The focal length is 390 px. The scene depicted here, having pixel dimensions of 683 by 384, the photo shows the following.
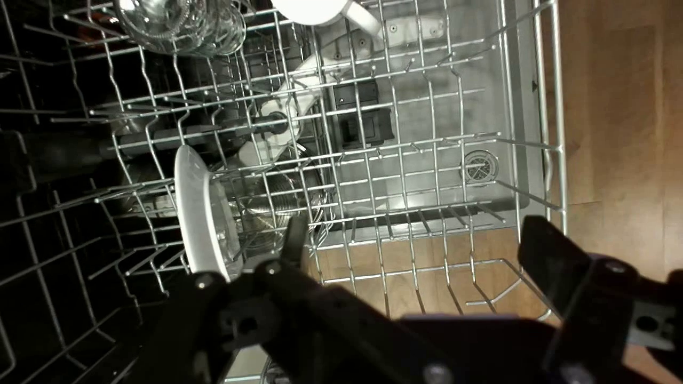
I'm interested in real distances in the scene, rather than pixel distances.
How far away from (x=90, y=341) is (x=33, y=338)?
75 mm

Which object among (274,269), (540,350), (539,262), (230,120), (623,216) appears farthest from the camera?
(623,216)

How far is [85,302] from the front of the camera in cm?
48.6

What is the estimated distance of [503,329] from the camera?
0.094 metres

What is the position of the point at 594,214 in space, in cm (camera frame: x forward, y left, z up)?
(105.6, -67.6, -5.9)

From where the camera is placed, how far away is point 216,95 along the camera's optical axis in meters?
0.479

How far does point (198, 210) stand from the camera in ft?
1.114

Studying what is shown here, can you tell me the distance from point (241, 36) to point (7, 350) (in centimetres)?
40.0

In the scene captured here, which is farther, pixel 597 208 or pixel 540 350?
pixel 597 208

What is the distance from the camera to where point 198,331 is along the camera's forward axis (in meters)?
0.089

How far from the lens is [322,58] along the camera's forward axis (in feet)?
1.597

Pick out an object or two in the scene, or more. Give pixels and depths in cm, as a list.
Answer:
- dishwasher rack (558, 106): 31.2 cm

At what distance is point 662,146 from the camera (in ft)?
3.298

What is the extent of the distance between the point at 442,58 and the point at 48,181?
1.572ft

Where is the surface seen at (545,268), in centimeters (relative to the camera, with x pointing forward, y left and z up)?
(14.2, -7.3, -2.7)

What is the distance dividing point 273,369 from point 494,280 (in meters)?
0.828

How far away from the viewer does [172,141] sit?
0.467 m

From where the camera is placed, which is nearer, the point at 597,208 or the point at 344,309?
the point at 344,309
